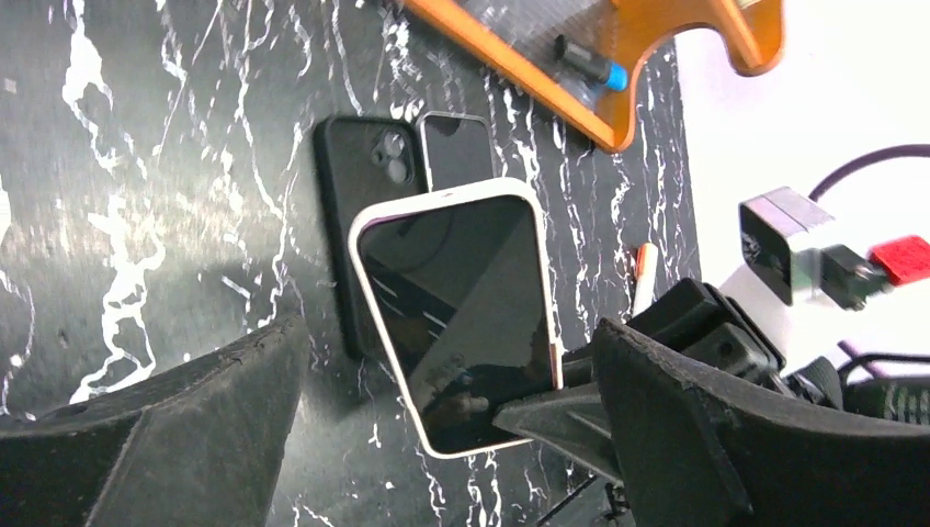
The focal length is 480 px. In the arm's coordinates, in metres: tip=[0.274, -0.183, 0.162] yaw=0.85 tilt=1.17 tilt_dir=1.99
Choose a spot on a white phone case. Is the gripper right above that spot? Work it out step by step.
White phone case: at (455, 318)
Spot straight below the gripper: (258, 323)
Offset right in the image: about 0.038 m
Offset up in the image: about 0.002 m
Image right, in the arm's axes = (cos(yaw), sin(yaw)) = (cos(0.85), sin(0.85)) = (0.660, 0.751)
Image up, in the arm's axes = (-sin(yaw), cos(yaw)) = (-0.751, 0.660)
Move = offset right * image right + offset up * image up = 0.038 * (0.660, 0.751) + 0.002 * (-0.751, 0.660) = (0.024, 0.030) m
Target = tip + move = (0.274, -0.183) + (0.024, 0.030) = (0.298, -0.153) m
Distance to move = sqrt(0.024^2 + 0.030^2) = 0.038 m
Lined up (within 0.02 m)? 0.038 >= 0.02, so no
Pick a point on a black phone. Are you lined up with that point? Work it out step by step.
Black phone: at (362, 176)
Spot straight below the gripper: (258, 323)
Offset right in the image: about 0.059 m
Offset up in the image: about 0.092 m
Image right, in the arm's axes = (cos(yaw), sin(yaw)) = (cos(0.85), sin(0.85)) = (0.660, 0.751)
Image up, in the arm's axes = (-sin(yaw), cos(yaw)) = (-0.751, 0.660)
Move = offset right * image right + offset up * image up = 0.059 * (0.660, 0.751) + 0.092 * (-0.751, 0.660) = (-0.030, 0.105) m
Target = tip + move = (0.274, -0.183) + (-0.030, 0.105) = (0.244, -0.078) m
Distance to move = sqrt((-0.030)^2 + 0.105^2) = 0.109 m
Lined up (within 0.02 m)? 0.109 >= 0.02, so no
